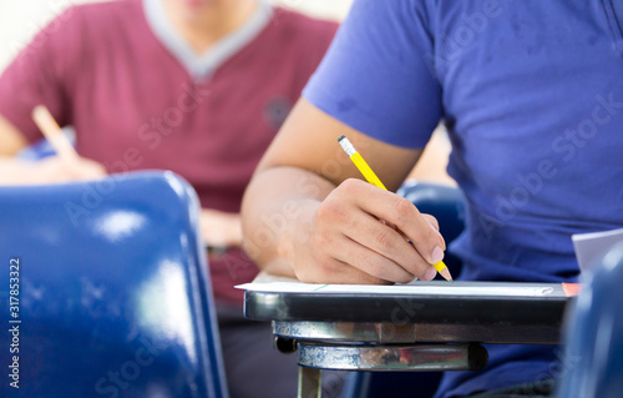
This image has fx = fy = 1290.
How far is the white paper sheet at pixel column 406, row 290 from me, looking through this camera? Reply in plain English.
From the lens, the white paper sheet at pixel column 406, row 290 is about 1.01 meters away.

